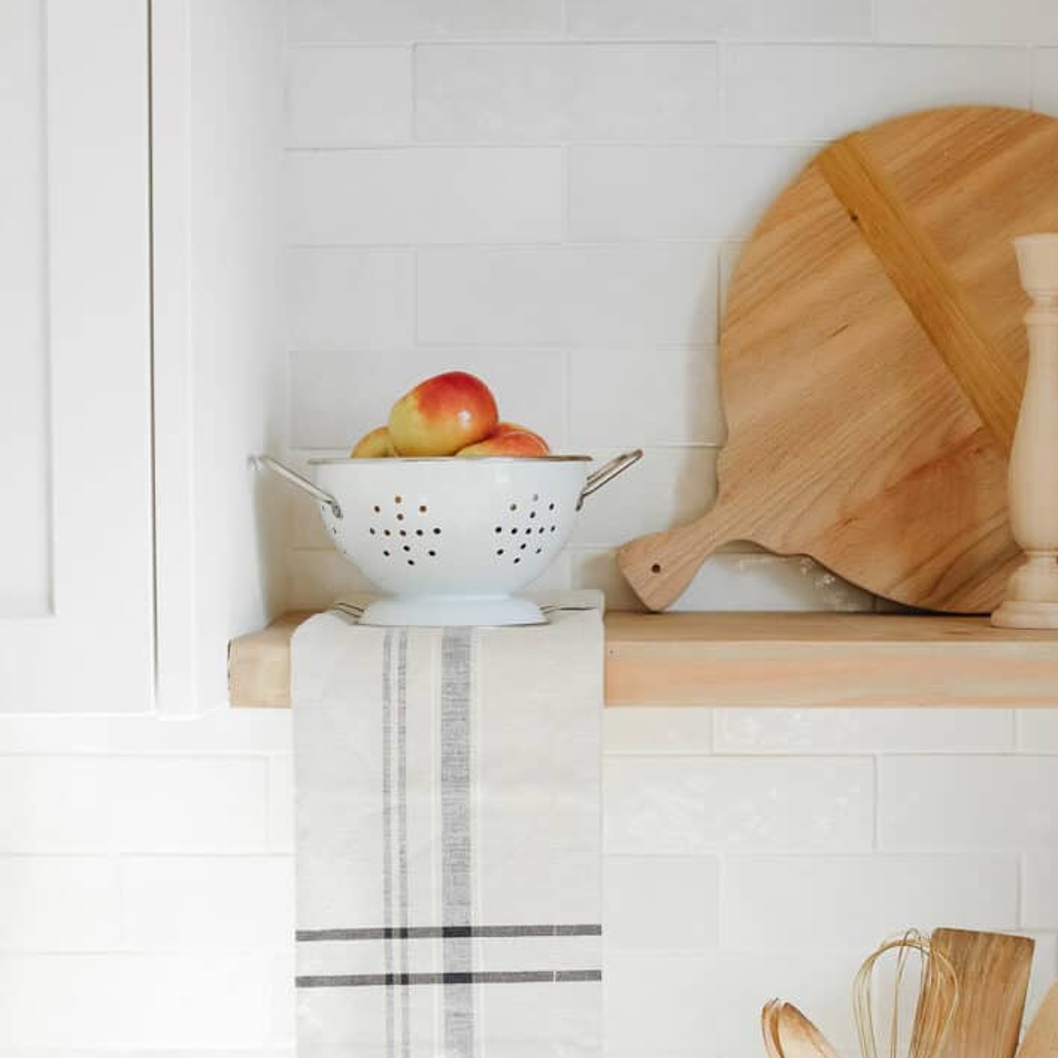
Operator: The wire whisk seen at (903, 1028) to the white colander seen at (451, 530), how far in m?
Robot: About 0.53 metres, straight-line.
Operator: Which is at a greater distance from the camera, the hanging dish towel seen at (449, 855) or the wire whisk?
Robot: The wire whisk lies farther out.
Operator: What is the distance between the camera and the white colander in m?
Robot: The white colander sits about 1.75 metres away.
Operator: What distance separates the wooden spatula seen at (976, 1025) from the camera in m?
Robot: It's 1.88 metres away.
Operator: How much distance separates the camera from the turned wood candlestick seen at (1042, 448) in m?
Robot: The depth is 1.81 metres.
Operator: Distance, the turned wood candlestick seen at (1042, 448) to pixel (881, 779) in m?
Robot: About 0.31 metres, straight-line.
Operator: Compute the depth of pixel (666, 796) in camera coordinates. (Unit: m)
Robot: Estimated at 2.04 metres.
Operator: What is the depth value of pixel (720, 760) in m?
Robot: Roughly 2.04 metres from the viewpoint.
